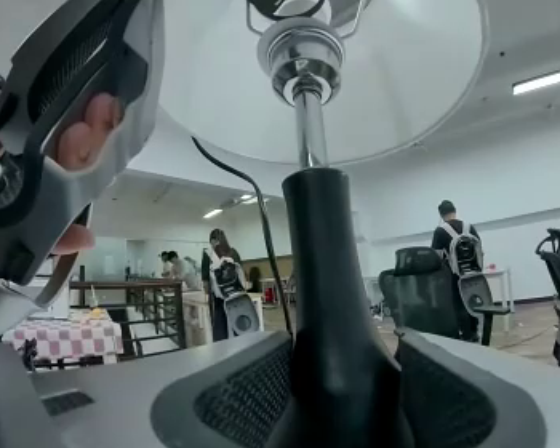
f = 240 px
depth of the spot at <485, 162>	304.3 centimeters
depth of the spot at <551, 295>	214.6 centimeters
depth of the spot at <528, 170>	246.7 centimeters
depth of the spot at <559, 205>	209.1 centimeters
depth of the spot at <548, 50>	137.7 centimeters
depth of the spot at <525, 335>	161.5 centimeters
